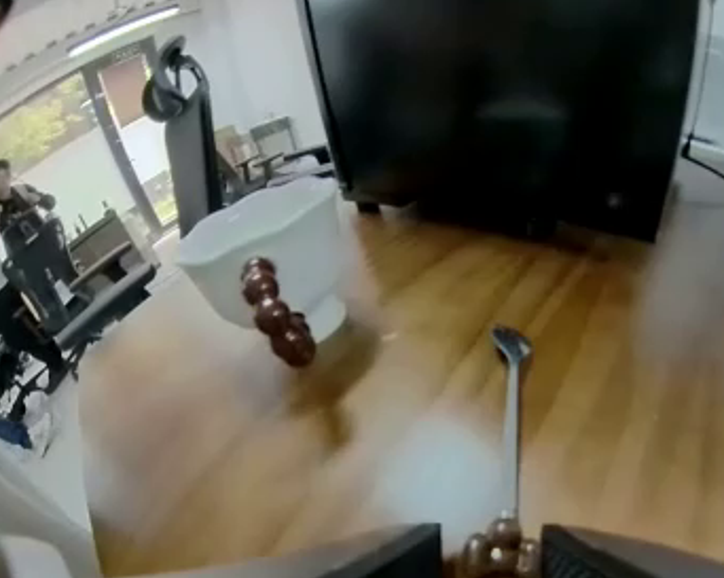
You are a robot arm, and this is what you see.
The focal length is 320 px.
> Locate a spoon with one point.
(511, 418)
